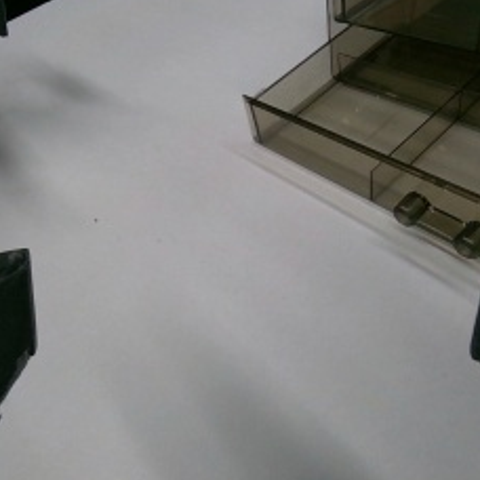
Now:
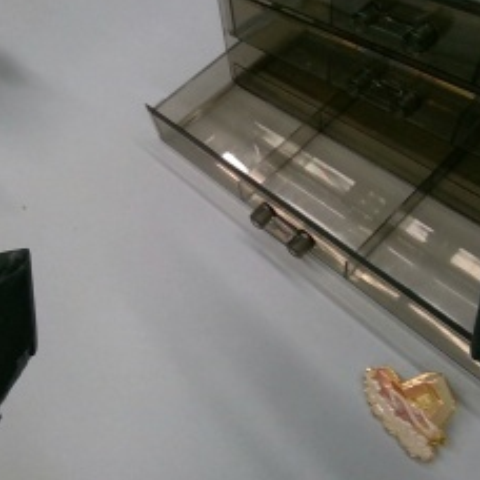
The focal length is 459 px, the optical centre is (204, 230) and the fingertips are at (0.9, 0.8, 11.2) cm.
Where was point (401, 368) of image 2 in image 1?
out of view
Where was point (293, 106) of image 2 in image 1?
[415, 97]
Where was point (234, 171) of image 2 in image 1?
[371, 152]
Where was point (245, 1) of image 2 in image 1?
out of view
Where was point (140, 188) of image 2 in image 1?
[236, 193]
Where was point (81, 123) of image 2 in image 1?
[160, 132]
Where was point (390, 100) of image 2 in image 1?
out of view
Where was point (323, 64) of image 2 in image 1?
[472, 26]
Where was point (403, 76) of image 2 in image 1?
out of view
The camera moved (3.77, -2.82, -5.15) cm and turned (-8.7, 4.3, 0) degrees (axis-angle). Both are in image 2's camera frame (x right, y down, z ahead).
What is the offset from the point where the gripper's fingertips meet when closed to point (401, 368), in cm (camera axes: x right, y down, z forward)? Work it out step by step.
In image 1: out of view, so can't triangulate
Depth ≈ 19.5 cm
Right of the camera = (x − centre x) × depth ÷ focal length = (401 − 204) × 19.5 ÷ 459 = 8.4 cm
Down from the camera = (y − centre y) × depth ÷ focal length = (368 − 230) × 19.5 ÷ 459 = 5.9 cm
From the fingertips = (right, down, depth) − fingertips = (8.4, 5.9, 19.5) − (0.9, 0.8, 11.2) = (7.5, 5.1, 8.3) cm
Between the fingers? no
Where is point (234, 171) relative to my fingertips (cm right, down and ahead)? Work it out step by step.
In image 1: (371, 152)
Lens distortion: small
Without the rotation = (371, 152) rotated by (8.7, -4.3, 0) degrees = (338, 81)
Parallax in x = 338 − 234 = 104 px
Pixels from centre = 338 − 204 = 134 px
Depth = (focal length × move right − pixels from centre × move ahead) ÷ parallax = (459 × 3.77 − 134 × (-5.15)) ÷ 104 = (1730.43 − (-690.1)) ÷ 104 = 2420.53 ÷ 104 = 23.3 cm
Right of the camera = (x − centre x) × depth ÷ focal length = (234 − 204) × 23.3 ÷ 459 = 1.5 cm
Down from the camera = (y − centre y) × depth ÷ focal length = (171 − 230) × 23.3 ÷ 459 = -3.0 cm
From the fingertips = (right, down, depth) − fingertips = (1.5, -3.0, 23.3) − (0.9, 0.8, 11.2) = (0.6, -3.8, 12.1) cm
Between the fingers? no
